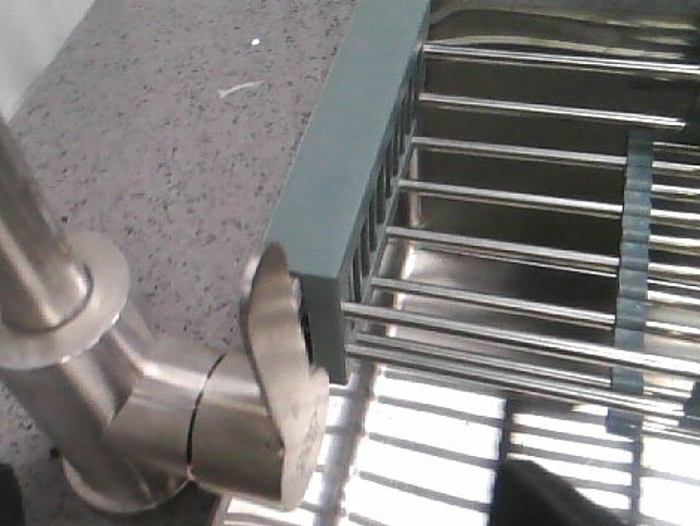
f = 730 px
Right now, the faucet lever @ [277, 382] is 6.1 centimetres from the gripper tips.
